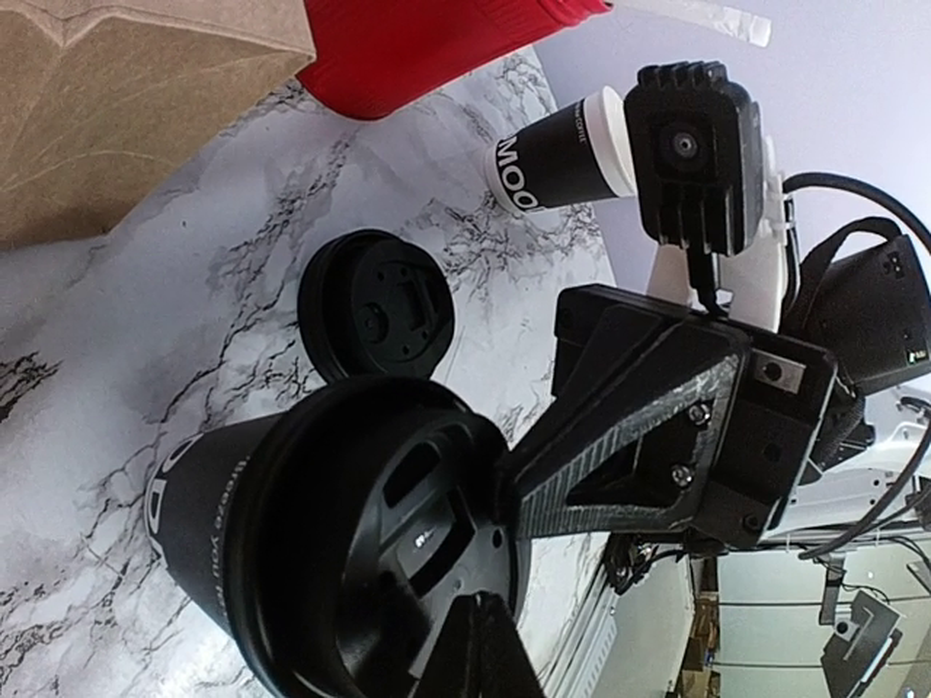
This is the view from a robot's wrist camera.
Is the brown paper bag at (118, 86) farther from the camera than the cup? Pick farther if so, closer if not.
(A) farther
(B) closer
(B)
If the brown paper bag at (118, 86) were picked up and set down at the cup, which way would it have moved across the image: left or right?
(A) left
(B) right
(B)
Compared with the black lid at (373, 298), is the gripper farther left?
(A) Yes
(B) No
(B)
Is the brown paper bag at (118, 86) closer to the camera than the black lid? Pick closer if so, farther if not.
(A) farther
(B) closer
(B)
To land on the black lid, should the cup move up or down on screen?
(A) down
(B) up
(A)
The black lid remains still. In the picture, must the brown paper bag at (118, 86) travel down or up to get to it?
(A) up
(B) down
(B)
